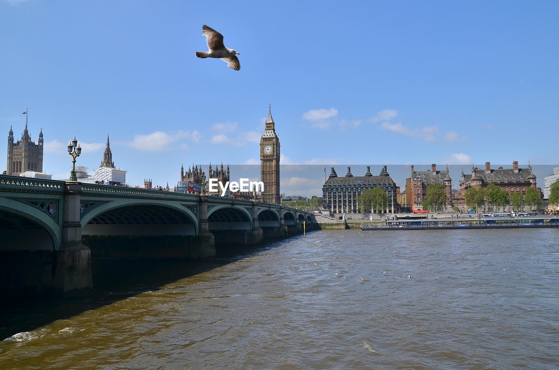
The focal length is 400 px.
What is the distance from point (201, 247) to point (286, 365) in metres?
30.2

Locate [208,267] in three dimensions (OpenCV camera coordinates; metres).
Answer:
(-6.57, 7.67, 37.09)

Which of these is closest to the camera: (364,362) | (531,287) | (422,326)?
(364,362)

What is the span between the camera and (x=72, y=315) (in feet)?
63.8

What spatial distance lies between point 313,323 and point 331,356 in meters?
3.91

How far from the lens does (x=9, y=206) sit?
1897 centimetres

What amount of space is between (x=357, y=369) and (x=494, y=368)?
14.2 feet

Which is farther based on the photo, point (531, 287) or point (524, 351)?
point (531, 287)

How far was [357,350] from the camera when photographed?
14.4 meters

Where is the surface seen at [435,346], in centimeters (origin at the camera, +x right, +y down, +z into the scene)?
(571, 592, 1458)

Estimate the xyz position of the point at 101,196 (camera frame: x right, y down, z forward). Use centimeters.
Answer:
(-1166, 73, 2611)

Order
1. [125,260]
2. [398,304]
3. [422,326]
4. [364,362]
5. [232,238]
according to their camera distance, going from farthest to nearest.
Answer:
[232,238], [125,260], [398,304], [422,326], [364,362]

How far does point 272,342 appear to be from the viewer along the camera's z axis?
611 inches

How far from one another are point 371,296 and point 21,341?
17088 mm

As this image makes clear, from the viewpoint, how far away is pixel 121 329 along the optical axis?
17422 mm

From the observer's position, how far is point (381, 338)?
15.6 m

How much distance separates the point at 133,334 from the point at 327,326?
324 inches

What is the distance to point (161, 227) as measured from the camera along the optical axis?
4375 centimetres

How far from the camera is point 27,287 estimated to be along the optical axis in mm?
22297

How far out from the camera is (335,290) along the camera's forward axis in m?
24.9

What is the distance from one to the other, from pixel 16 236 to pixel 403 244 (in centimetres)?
5061

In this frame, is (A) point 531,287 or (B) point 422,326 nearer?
(B) point 422,326

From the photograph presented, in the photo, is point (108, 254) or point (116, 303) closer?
point (116, 303)
